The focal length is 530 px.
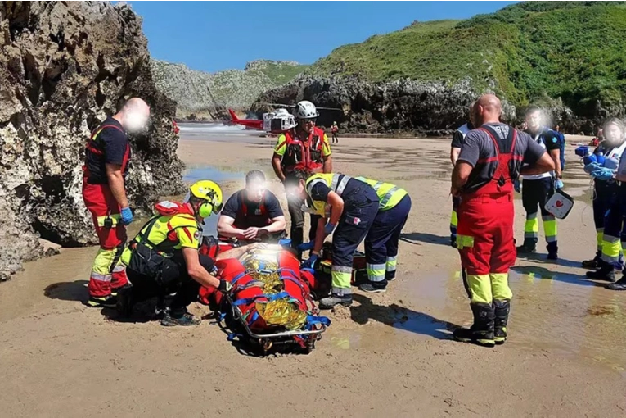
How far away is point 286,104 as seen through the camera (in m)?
58.9

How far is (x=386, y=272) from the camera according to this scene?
6.27 metres

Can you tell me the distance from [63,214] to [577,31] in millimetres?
67907

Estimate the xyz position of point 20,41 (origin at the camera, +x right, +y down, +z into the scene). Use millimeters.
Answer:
(-3571, -2040, 6434)

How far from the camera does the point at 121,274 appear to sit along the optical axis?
213 inches

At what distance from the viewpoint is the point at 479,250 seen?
4305mm

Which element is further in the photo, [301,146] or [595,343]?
[301,146]

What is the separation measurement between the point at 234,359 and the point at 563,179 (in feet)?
51.2

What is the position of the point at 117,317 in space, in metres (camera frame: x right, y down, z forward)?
(-1.85, 1.03, 5.00)

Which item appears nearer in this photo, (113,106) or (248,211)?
(248,211)

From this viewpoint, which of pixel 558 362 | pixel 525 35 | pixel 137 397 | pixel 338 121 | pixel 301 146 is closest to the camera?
pixel 137 397

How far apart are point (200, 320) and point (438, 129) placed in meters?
45.9

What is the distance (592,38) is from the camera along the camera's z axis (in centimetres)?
5956

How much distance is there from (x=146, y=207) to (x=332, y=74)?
51.3 m

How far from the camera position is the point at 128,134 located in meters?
9.91

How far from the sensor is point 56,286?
589cm

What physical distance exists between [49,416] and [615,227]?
6.16 meters

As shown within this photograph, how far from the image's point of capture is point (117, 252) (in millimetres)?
5320

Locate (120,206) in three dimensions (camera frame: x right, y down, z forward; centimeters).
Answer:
(-188, -3, 516)

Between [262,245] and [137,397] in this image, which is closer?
[137,397]

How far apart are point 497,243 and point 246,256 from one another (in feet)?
8.18

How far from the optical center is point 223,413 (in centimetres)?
338

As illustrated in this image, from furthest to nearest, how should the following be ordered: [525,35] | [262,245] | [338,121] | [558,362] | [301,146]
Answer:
[525,35] > [338,121] > [301,146] > [262,245] > [558,362]
